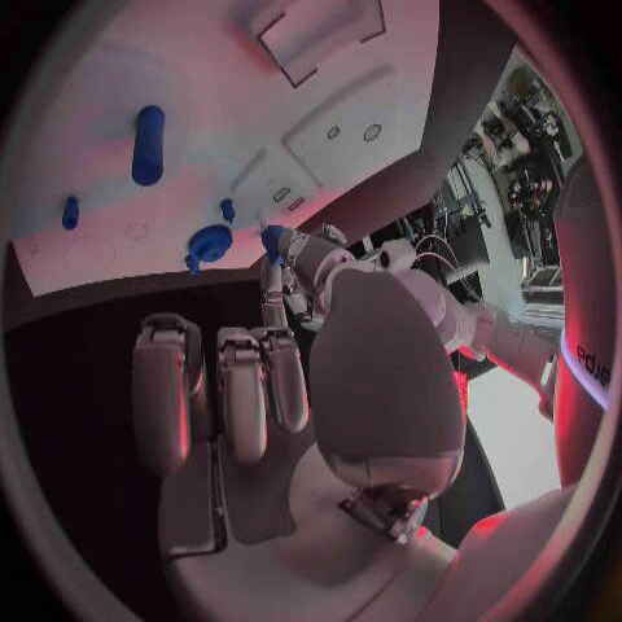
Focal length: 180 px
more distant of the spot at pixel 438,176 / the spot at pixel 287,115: the spot at pixel 438,176
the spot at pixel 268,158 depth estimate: 5.5 inches
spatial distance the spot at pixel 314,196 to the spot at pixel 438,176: 14.4 inches
